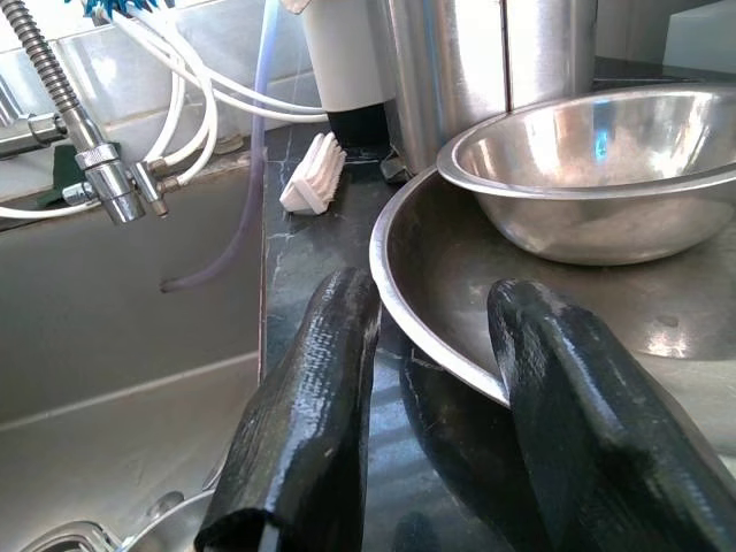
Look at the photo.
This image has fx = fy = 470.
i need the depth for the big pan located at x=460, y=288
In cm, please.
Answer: It's 18.6 cm away.
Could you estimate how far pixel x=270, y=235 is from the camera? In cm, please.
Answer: Approximately 26.5 cm.
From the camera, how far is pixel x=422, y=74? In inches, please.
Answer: Approximately 9.2 in.
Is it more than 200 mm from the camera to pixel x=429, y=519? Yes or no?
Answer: No.
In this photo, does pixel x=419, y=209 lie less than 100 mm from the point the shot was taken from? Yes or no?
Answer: No.
